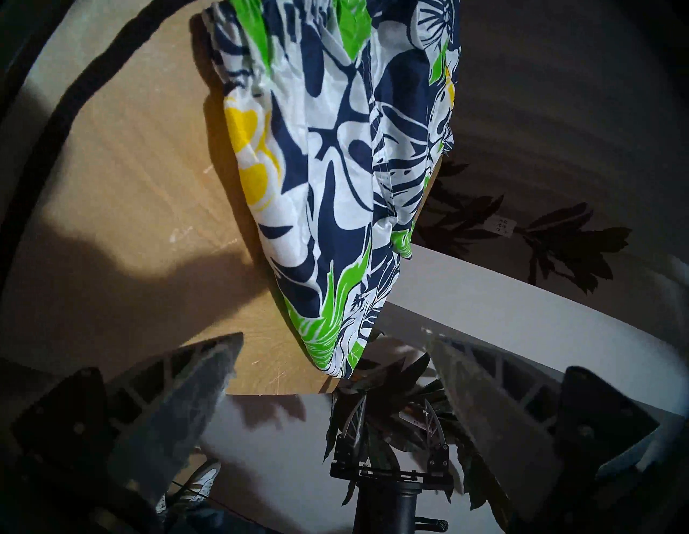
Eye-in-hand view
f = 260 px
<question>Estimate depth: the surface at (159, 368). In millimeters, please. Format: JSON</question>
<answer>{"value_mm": 72}</answer>
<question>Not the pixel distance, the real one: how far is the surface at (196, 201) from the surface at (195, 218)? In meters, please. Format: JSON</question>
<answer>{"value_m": 0.007}</answer>
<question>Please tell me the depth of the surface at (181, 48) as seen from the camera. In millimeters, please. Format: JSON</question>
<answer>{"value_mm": 70}</answer>
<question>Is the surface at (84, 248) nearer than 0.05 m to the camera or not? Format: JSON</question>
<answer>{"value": false}</answer>
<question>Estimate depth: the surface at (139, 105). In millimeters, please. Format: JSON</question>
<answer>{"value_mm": 68}</answer>
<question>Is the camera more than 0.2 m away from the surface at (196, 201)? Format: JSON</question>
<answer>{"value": false}</answer>
